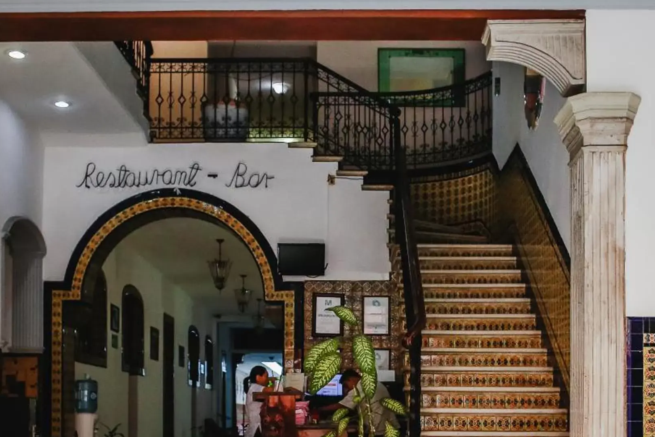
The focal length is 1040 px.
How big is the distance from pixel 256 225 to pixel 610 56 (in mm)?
5712

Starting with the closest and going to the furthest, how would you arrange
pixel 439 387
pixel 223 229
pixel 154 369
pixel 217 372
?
pixel 439 387 < pixel 223 229 < pixel 154 369 < pixel 217 372

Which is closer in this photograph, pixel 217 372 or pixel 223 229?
pixel 223 229

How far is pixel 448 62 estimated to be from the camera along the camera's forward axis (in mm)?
15809

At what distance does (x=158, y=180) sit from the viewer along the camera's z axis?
12.1 meters

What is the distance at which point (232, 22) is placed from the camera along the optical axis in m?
7.45

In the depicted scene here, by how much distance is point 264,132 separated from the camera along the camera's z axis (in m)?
13.3

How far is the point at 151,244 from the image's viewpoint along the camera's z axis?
16.0m

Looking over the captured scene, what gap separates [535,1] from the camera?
23.4 feet

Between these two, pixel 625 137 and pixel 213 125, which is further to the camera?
pixel 213 125

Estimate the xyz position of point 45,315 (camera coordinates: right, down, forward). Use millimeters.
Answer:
(-3196, 1099, 11892)

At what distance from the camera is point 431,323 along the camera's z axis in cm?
997

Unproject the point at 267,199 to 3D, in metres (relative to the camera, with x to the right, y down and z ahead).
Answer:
(-0.69, -0.22, 12.03)

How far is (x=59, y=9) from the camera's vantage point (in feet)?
24.0

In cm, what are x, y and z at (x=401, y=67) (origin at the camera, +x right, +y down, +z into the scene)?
(113, -228, 1586)

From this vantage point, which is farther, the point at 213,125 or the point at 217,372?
the point at 217,372

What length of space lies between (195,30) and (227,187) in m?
4.51

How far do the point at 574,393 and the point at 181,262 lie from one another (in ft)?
38.1

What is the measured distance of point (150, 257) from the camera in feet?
56.4

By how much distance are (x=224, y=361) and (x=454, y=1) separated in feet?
79.9

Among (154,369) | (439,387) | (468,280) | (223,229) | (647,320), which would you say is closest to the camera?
(647,320)

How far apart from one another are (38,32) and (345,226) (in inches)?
201

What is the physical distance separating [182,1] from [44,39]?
3.96 ft
